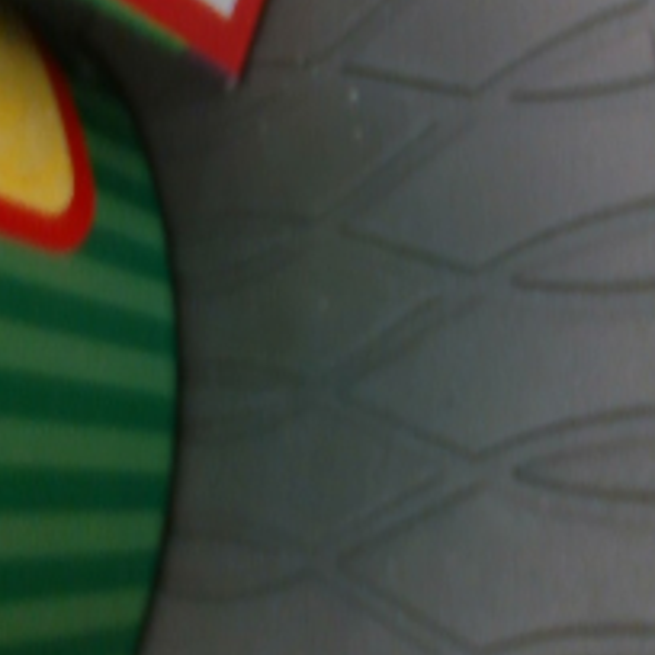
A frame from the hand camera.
Operator: How far is the spot at pixel 560,162 from where the picture was taken, in cm? No need to be exact.
Robot: It's about 6cm away.
Operator: distance the spot at pixel 207,422 and the spot at pixel 20,447
Answer in cm. No need to be exact.
Robot: I'd say 2cm.
Operator: The spot at pixel 88,207 and the spot at pixel 43,553: distance, in cm? No need to be exact.
Robot: That's roughly 2cm.
Operator: What's the camera depth reading for the spot at pixel 20,447, in cm? No need to be exact.
Robot: Roughly 7cm.
Operator: What's the camera's distance to the spot at pixel 402,11, in cm? No need to be exact.
Robot: 7cm or so.
